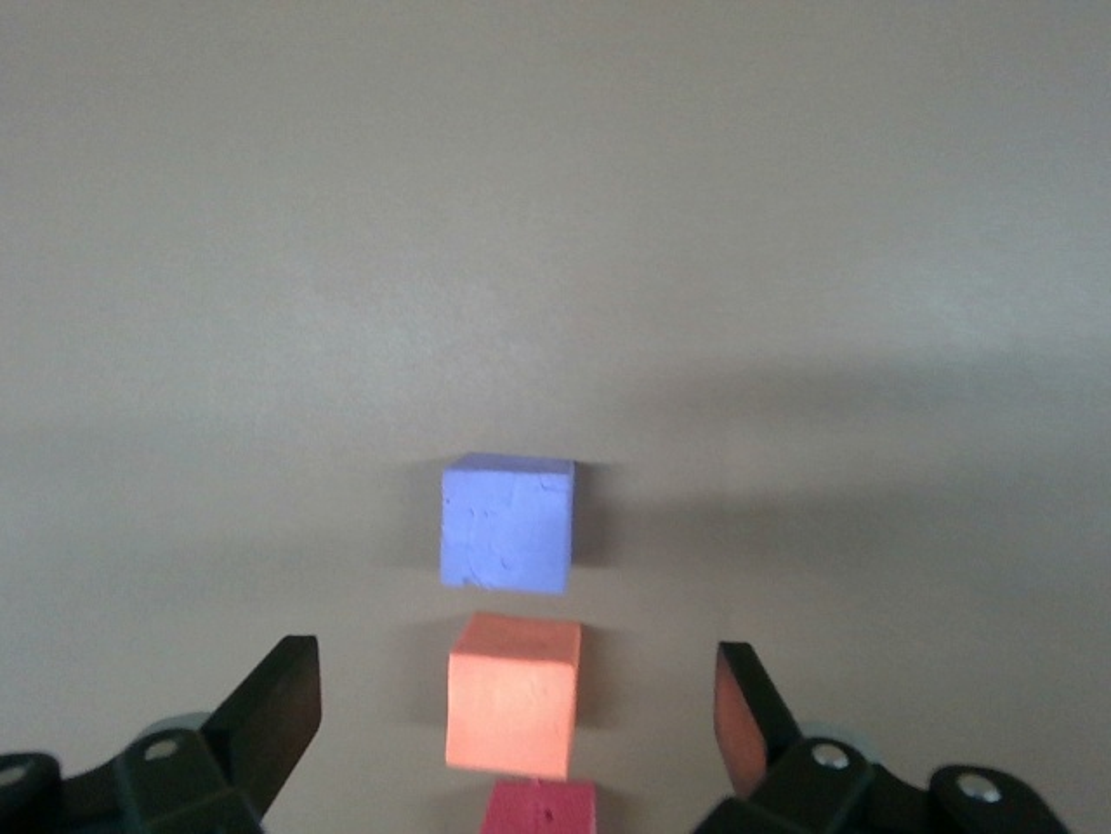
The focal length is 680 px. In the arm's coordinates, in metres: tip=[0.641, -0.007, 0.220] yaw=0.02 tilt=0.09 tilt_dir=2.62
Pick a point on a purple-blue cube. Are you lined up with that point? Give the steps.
Purple-blue cube: at (507, 523)
Spot straight below the gripper: (565, 538)
Gap right in the image: about -0.028 m
Gap up in the image: about 0.008 m
Image right, in the arm's axes = (cos(yaw), sin(yaw)) = (cos(0.02), sin(0.02)) = (1.000, 0.020)
Image up, in the arm's axes = (-sin(yaw), cos(yaw)) = (-0.020, 1.000)
Move = gap right * image right + gap up * image up = -0.028 * (1.000, 0.020) + 0.008 * (-0.020, 1.000) = (-0.028, 0.007) m
New position = tip + move = (0.641, -0.007) + (-0.028, 0.007) = (0.613, 0.000) m
Distance to move = sqrt((-0.028)^2 + 0.007^2) = 0.029 m
Lined up (within 0.02 m)? 0.029 >= 0.02, so no
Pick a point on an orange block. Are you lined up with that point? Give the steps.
Orange block: at (512, 697)
Spot straight below the gripper: (565, 538)
Gap right in the image: about -0.029 m
Gap up in the image: about -0.080 m
Image right, in the arm's axes = (cos(yaw), sin(yaw)) = (cos(0.02), sin(0.02)) = (1.000, 0.020)
Image up, in the arm's axes = (-sin(yaw), cos(yaw)) = (-0.020, 1.000)
Move = gap right * image right + gap up * image up = -0.029 * (1.000, 0.020) + (-0.080) * (-0.020, 1.000) = (-0.027, -0.081) m
New position = tip + move = (0.641, -0.007) + (-0.027, -0.081) = (0.614, -0.088) m
Distance to move = sqrt((-0.027)^2 + (-0.081)^2) = 0.085 m
Lined up (within 0.02 m)? 0.085 >= 0.02, so no
